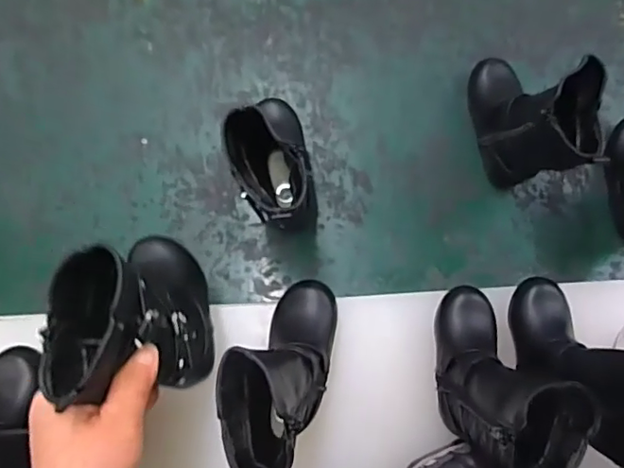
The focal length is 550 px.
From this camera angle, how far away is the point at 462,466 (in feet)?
1.449

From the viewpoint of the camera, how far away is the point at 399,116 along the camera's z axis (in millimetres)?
608

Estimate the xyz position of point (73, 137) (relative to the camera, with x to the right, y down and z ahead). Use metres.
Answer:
(-0.242, -0.096, 0.610)

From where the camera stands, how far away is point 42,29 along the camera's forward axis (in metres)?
0.635

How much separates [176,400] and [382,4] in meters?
0.471

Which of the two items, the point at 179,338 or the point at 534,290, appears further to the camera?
the point at 534,290

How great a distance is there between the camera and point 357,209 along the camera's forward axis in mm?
587

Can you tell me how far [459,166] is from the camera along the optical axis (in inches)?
23.76

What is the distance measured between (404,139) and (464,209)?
0.331ft

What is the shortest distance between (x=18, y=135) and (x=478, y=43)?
0.501m

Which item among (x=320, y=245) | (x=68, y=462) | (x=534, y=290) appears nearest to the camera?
(x=68, y=462)

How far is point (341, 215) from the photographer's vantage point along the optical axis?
588 mm

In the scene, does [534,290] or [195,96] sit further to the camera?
[195,96]

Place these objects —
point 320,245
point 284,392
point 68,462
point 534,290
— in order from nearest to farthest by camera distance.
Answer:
point 68,462
point 284,392
point 534,290
point 320,245

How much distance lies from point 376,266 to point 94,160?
312 millimetres

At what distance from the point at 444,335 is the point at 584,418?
0.151m

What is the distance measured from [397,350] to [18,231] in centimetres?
39.5

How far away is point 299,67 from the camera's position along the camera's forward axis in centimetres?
62.7

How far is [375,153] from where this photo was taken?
59.7 cm

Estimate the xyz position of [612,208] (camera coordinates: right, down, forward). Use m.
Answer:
(0.337, -0.028, 0.586)

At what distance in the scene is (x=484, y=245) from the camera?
589 mm

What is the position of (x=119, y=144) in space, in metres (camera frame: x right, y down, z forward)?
(-0.196, -0.090, 0.610)

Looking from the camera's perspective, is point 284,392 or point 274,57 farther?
point 274,57
